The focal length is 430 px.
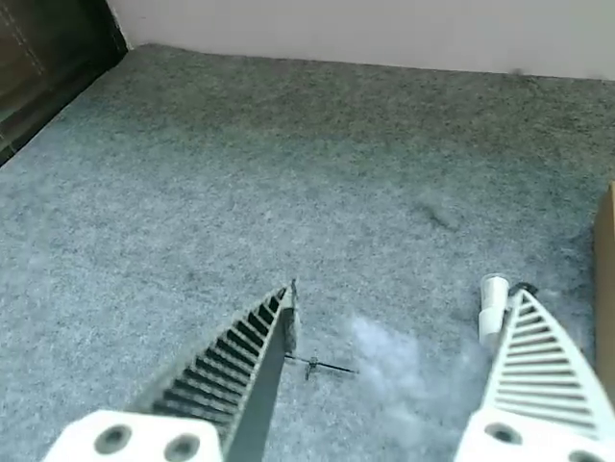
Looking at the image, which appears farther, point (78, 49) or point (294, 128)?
point (78, 49)

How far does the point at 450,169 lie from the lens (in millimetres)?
338

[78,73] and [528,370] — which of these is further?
[78,73]

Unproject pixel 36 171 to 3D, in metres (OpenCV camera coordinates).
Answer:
(-0.259, -0.056, 0.417)

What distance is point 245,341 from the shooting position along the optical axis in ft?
0.34

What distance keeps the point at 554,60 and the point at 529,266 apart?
0.693 ft

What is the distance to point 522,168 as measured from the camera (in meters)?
0.33

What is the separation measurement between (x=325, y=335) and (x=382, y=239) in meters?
0.08

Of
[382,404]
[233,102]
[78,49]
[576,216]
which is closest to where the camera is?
[382,404]

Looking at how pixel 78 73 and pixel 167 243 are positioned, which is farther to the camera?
pixel 78 73

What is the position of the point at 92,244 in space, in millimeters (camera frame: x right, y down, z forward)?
(-170, 11, 347)

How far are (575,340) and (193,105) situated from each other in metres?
0.38

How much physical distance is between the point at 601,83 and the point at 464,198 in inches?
7.11

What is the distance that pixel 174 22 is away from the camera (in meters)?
0.49

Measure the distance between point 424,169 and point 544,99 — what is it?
0.13 meters

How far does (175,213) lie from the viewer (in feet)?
1.17

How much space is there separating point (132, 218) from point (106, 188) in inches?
2.08

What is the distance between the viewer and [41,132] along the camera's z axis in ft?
1.50

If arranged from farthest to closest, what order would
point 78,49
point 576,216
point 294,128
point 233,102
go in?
point 78,49, point 233,102, point 294,128, point 576,216

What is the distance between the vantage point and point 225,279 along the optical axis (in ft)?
1.01

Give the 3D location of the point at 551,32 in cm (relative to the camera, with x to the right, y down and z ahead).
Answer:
(20.4, -16.5, 36.2)

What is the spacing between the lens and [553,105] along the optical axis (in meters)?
0.36

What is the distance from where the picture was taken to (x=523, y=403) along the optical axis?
82 mm
